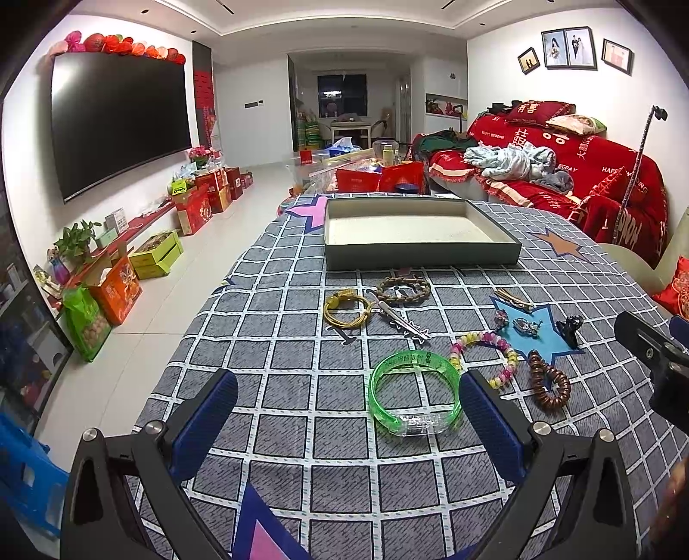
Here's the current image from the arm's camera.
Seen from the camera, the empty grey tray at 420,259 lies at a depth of 0.34 m.
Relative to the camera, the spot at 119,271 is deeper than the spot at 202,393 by 1.00 m.
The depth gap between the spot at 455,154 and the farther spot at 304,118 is 2.65 m.
